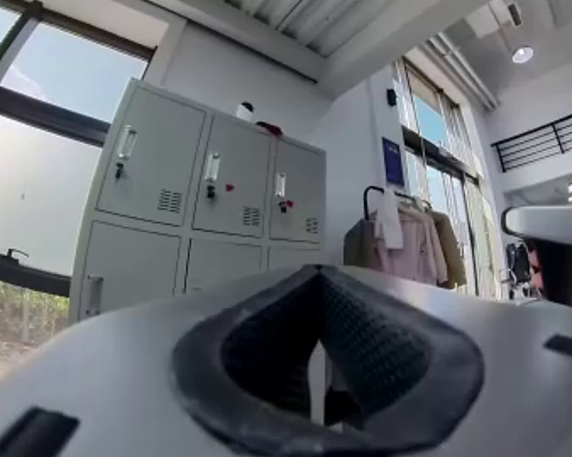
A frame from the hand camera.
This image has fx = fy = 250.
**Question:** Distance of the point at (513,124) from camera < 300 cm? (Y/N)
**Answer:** N

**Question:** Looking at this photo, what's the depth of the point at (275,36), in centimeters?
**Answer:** about 149.4 cm

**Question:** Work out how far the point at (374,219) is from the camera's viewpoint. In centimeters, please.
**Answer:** about 168.7 cm

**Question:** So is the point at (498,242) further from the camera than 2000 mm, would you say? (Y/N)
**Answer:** Y

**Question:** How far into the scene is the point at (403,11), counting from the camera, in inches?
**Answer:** about 44.5 in

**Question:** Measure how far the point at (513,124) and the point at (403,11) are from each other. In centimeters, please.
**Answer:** about 541.1 cm

